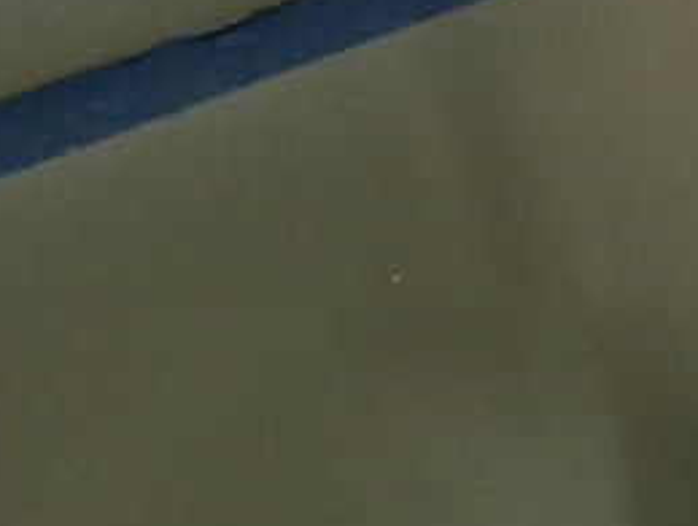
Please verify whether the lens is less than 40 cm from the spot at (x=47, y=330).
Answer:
yes
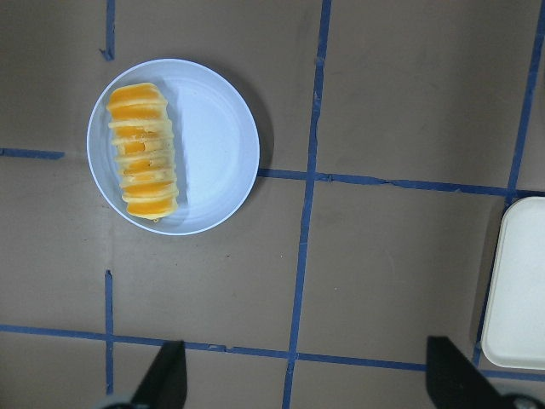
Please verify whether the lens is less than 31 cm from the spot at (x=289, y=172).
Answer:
no
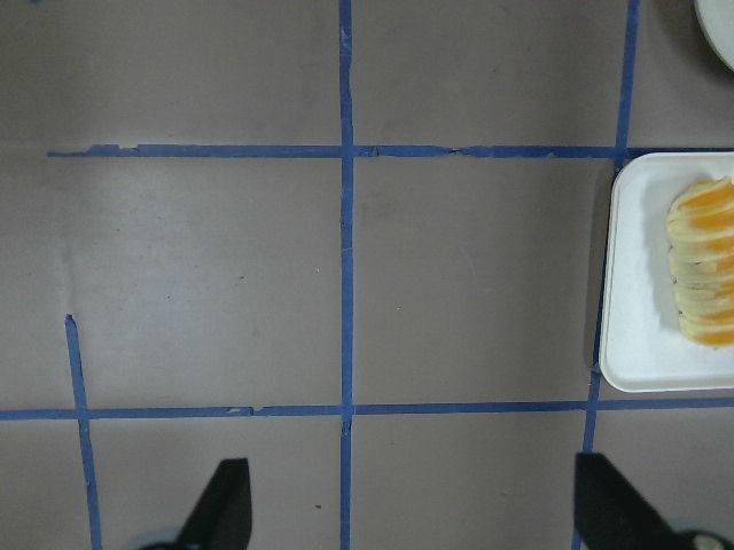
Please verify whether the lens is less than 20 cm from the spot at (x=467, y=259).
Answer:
no
